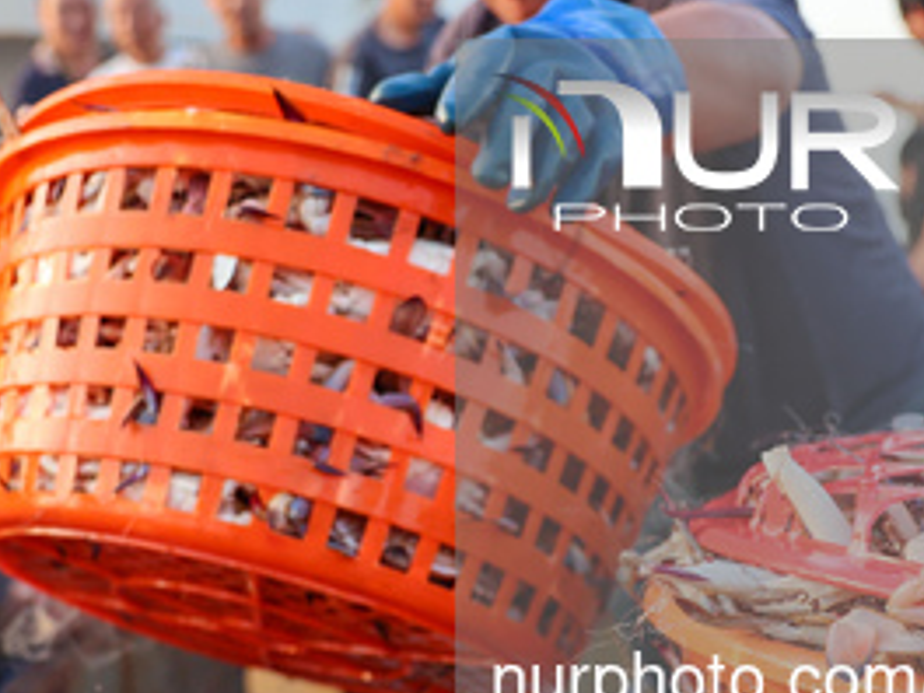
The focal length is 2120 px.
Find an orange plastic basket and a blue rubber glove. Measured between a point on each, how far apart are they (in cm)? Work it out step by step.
Orange plastic basket: pixel (320, 390), depth ≈ 136.7 cm
Blue rubber glove: pixel (533, 92), depth ≈ 133.5 cm
Gap across the image ≈ 23.2 cm
Depth gap = 136.7 − 133.5 = 3.2 cm
Distance = √(gap across the image² + depth gap²) = √(23.2² + 3.2²) = 23.4 cm
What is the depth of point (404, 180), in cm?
136.9
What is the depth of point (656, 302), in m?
1.423
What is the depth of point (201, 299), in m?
1.382
